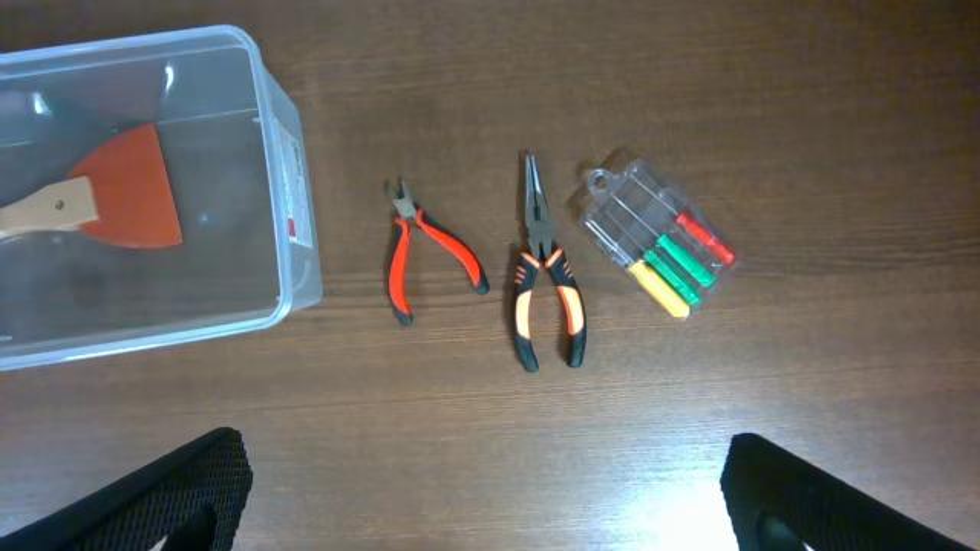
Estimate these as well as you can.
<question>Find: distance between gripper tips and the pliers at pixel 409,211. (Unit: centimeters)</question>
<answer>31.2 cm</answer>
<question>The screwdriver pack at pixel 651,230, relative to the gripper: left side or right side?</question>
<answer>Right</answer>
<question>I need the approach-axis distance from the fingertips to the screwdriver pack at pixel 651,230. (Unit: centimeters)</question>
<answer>30.1 cm</answer>
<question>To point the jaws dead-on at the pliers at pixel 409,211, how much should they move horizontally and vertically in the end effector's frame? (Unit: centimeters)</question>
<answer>Left by 6.2 cm / down by 4.6 cm</answer>
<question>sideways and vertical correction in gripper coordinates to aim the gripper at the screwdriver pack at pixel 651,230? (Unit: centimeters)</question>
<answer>Right by 12.9 cm / down by 6.1 cm</answer>
